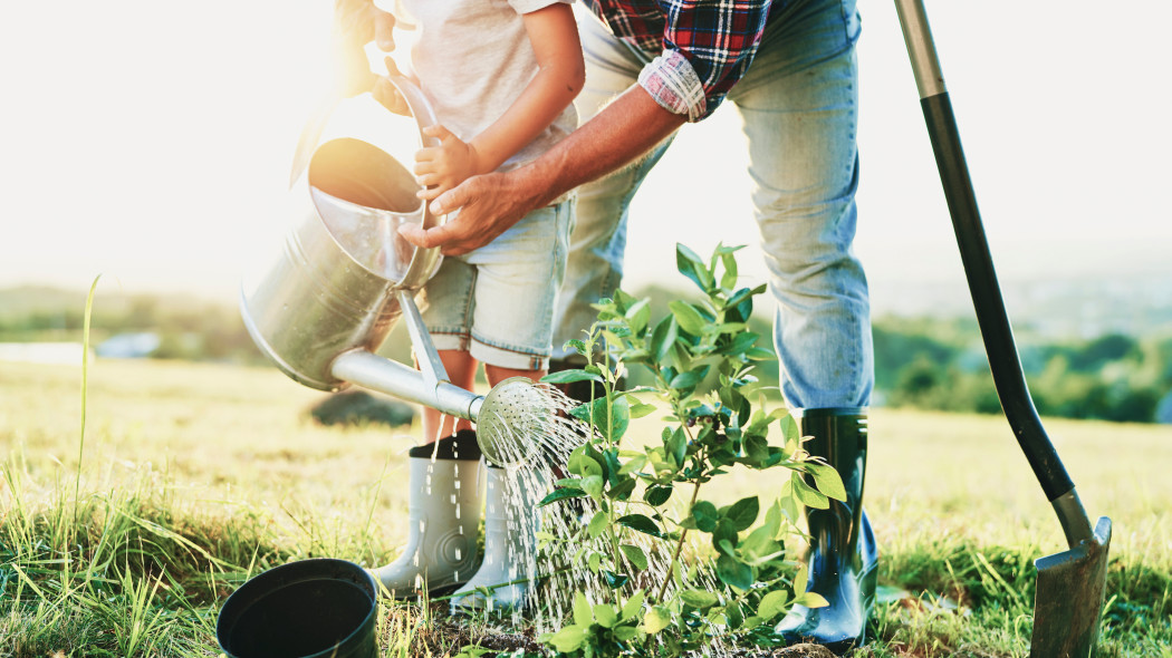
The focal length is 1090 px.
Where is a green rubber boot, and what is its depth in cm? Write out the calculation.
Pixel: (837, 539)
Edge pixels: (835, 651), (842, 407)
Size in the image = √((842 - 835)² + (651 - 407)²) = 244 px
Physical size ≈ 34.2 cm
Distance = focal length × physical size / size in the image = 1090 × 34.2 / 244 = 152.8 cm
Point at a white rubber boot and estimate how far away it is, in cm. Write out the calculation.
Pixel: (439, 518)
Edge pixels: (419, 592), (462, 431)
Size in the image = √((462 - 419)² + (592 - 431)²) = 167 px
Physical size ≈ 24.8 cm
Distance = focal length × physical size / size in the image = 1090 × 24.8 / 167 = 161.9 cm
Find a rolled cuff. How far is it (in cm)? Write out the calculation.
Pixel: (674, 85)
Edge pixels: (652, 60), (703, 116)
Size in the image = √((703 - 652)² + (116 - 60)²) = 76 px
Physical size ≈ 9.7 cm
Distance = focal length × physical size / size in the image = 1090 × 9.7 / 76 = 139.1 cm
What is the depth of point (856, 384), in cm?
158.1
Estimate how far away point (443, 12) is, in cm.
152.3
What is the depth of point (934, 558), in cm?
182.6
